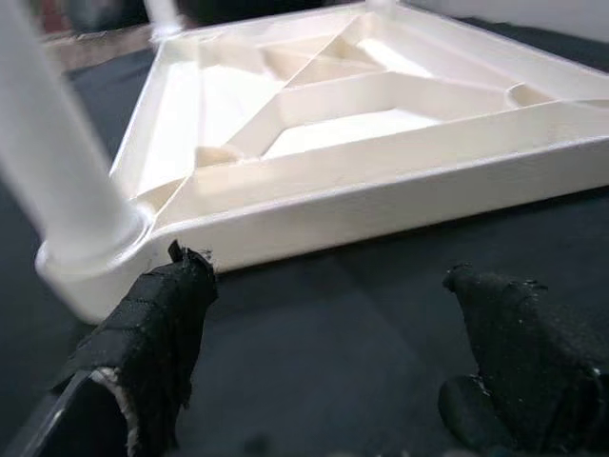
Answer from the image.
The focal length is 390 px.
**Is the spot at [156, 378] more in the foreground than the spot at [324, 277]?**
Yes

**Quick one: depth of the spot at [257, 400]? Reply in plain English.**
The depth is 5.7 inches.

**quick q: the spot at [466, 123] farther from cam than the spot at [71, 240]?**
Yes

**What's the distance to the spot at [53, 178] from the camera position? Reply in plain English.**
It's 5.6 inches away.

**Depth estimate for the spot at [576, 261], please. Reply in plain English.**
Roughly 7.0 inches.

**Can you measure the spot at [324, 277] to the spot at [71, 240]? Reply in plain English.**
I get 4.3 inches.

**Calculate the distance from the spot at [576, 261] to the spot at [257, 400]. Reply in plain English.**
They're about 6.0 inches apart.

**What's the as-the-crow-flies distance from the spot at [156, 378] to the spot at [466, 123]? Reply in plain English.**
8.2 inches or so.

